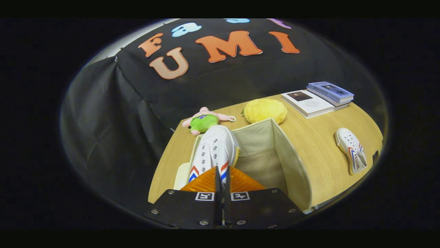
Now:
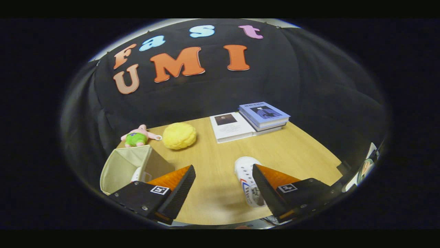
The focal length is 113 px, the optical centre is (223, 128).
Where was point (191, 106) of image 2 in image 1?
[255, 84]
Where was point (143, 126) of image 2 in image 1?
[205, 108]
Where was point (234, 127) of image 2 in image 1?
[315, 103]
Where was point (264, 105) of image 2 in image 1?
[329, 84]
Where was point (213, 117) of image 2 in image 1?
[286, 95]
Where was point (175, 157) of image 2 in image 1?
hidden
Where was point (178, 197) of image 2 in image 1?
on the gripper
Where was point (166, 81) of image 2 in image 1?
[222, 60]
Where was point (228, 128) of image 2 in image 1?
[310, 104]
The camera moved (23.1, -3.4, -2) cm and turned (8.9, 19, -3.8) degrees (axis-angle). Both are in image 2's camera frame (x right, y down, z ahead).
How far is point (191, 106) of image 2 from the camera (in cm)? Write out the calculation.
Match in image 1: (255, 84)
Lens distortion: too large to triangulate
Depth: about 79.7 cm
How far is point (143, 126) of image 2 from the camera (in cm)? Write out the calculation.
Match in image 1: (205, 108)
Lens distortion: too large to triangulate
Depth: about 62.3 cm
